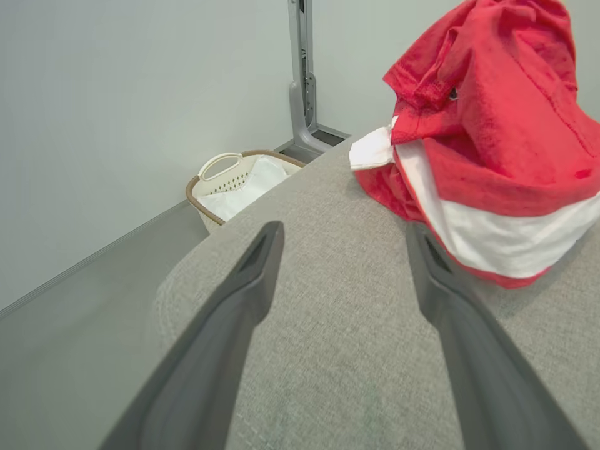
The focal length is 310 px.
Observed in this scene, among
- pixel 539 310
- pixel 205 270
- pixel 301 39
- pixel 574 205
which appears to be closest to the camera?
pixel 574 205

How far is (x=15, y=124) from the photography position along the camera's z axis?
0.433 metres

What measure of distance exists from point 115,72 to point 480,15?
0.532 metres

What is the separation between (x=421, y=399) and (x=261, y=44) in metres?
0.727

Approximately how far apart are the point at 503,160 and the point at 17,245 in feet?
2.100

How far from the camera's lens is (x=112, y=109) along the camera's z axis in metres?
0.514

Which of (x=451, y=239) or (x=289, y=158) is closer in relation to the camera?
(x=451, y=239)

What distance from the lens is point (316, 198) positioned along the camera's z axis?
0.912 feet

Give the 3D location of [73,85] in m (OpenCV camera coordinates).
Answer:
(-0.327, -0.202, 0.462)

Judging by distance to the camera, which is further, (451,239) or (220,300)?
(451,239)

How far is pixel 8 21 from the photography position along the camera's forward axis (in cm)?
38.0

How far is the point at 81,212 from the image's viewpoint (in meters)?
0.546

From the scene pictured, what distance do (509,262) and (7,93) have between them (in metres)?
0.586

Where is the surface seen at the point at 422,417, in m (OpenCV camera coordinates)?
(0.064, 0.102, 0.155)

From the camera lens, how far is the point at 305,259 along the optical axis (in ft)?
0.756

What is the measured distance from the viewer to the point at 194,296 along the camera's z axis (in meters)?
0.229

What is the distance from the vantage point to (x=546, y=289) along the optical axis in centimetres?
18.6

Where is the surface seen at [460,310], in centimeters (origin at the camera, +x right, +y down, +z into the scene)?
(3.7, 2.0, 6.8)

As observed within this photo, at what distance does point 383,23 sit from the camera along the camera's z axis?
0.674 meters

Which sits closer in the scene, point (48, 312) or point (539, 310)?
point (539, 310)

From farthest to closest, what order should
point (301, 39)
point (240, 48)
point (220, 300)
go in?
point (301, 39), point (240, 48), point (220, 300)

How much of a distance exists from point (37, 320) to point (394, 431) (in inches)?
24.34

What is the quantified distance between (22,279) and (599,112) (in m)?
1.060
